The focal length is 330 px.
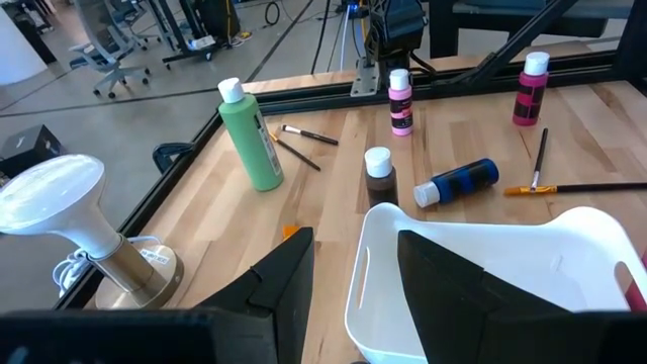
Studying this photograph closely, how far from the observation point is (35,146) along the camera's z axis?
242.0cm

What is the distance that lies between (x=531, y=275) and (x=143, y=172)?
2.367 metres

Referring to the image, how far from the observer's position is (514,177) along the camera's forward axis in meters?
0.408

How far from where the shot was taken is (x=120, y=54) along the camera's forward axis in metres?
3.340

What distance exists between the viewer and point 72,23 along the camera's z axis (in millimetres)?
4770

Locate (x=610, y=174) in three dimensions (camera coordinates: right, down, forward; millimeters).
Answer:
(333, -12, 380)

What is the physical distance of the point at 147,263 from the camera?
383 millimetres

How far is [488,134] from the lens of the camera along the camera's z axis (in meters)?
0.480

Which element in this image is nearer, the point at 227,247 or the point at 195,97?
the point at 227,247

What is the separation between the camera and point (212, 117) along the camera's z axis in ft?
2.234

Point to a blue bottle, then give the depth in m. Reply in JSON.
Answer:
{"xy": [457, 182], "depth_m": 0.383}

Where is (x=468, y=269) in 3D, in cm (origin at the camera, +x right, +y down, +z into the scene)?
(3.3, 1.9, 7.5)

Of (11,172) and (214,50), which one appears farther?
(214,50)

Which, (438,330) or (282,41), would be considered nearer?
(438,330)

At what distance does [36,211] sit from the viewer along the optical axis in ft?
0.882

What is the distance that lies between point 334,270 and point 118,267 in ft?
0.764

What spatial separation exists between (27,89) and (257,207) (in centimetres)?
542.4

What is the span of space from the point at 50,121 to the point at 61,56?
2.284 meters
